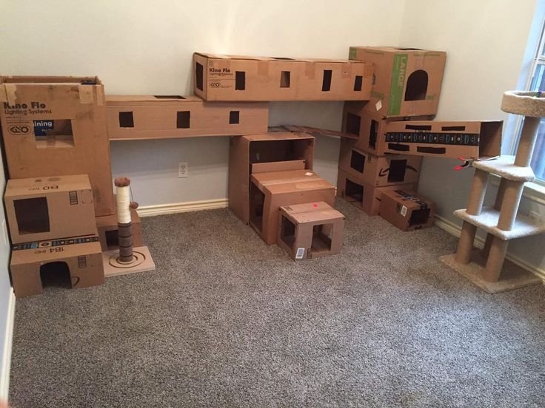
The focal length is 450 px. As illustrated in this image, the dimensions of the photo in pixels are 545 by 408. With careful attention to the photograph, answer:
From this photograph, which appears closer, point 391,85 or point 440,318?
point 440,318

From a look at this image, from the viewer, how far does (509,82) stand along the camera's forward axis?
2.67 m

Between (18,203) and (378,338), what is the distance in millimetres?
1918

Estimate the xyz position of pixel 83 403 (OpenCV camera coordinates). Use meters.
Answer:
(-0.67, 0.71, 1.58)

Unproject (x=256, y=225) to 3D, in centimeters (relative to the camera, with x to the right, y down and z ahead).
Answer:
(-11, 14, 303)

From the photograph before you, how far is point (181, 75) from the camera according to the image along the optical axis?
9.61ft

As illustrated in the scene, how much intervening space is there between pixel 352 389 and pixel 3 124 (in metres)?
2.04

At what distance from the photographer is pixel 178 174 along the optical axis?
3.16 metres

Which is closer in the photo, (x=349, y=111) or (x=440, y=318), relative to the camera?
(x=440, y=318)

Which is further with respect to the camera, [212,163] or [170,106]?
[212,163]

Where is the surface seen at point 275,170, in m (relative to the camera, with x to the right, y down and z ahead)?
(0.02, -0.23, 3.00)

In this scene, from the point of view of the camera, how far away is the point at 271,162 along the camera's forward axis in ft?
9.81

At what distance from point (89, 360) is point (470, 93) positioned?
107 inches

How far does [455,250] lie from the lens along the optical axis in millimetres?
2896

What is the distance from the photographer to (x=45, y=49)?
256cm

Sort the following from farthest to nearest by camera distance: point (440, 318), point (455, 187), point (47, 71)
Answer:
1. point (455, 187)
2. point (47, 71)
3. point (440, 318)

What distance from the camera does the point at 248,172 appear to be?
9.68ft

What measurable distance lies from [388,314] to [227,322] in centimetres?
80

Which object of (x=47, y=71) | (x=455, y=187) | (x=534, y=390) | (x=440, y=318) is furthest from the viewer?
(x=455, y=187)

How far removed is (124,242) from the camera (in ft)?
8.02

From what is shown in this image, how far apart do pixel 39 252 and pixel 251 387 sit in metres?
1.23

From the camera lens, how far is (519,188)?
7.58ft

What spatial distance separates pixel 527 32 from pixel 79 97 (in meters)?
2.50
